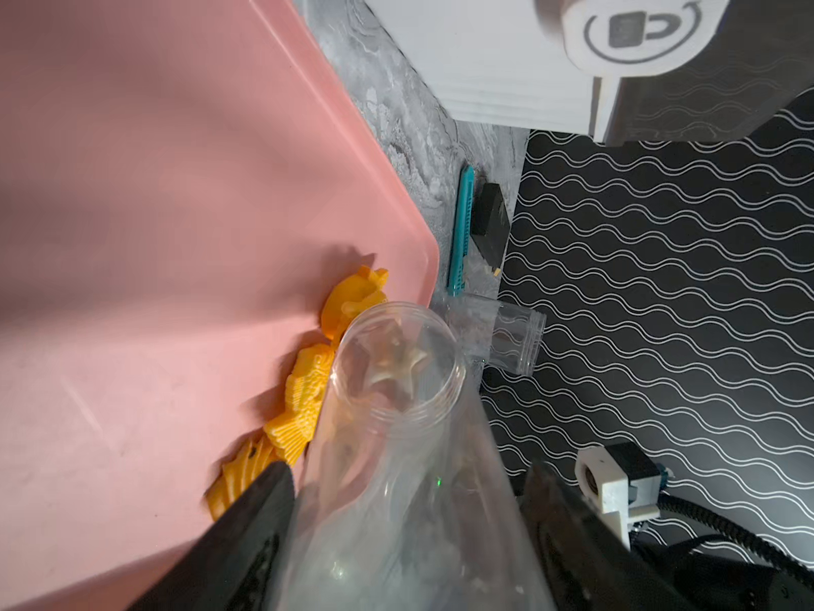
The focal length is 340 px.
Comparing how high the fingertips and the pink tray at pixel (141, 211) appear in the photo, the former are lower.
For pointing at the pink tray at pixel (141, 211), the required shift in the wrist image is up.
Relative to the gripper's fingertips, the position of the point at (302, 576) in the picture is lower.
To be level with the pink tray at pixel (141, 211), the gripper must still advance 47 mm.
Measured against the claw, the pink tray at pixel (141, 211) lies left.
